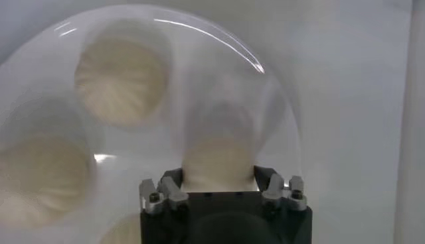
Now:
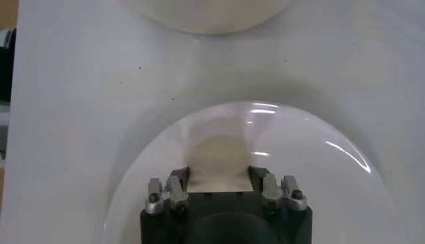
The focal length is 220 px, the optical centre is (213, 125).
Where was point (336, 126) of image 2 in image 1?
[267, 59]
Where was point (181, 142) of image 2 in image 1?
[82, 44]
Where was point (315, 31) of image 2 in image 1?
out of view
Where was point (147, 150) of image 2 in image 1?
[35, 44]
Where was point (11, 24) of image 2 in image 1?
out of view
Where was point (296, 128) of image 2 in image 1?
[220, 49]
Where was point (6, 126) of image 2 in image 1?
out of view
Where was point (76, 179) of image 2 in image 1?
out of view
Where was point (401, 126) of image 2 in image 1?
[332, 71]
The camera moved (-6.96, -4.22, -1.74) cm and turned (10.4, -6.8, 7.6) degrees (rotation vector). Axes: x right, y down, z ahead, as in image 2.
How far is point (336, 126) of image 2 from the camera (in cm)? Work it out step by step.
Same point in image 1: (267, 59)
Lens distortion: small
Without the rotation = (267, 59) rotated by (-10.4, 6.8, -7.6) degrees = (286, 91)
Disparity in x = 286 - 336 = -50 px
Pixels from centre = 286 - 213 = 73 px
Depth = (focal length * move right - pixels from centre * move ahead) / disparity = (220 * (-6.96) - 73 * (-1.74)) / (-50) = (-1531.2 - (-127.02)) / (-50) = -1404.18 / (-50) = 28.1 cm
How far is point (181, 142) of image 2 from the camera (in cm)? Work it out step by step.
Same point in image 1: (82, 44)
Lens distortion: small
Without the rotation = (82, 44) rotated by (-10.4, 6.8, -7.6) degrees = (114, 105)
Disparity in x = 114 - 181 = -67 px
Pixels from centre = 114 - 213 = -99 px
Depth = (focal length * move right - pixels from centre * move ahead) / disparity = (220 * (-6.96) - (-99) * (-1.74)) / (-67) = (-1531.2 - 172.26) / (-67) = -1703.46 / (-67) = 25.4 cm
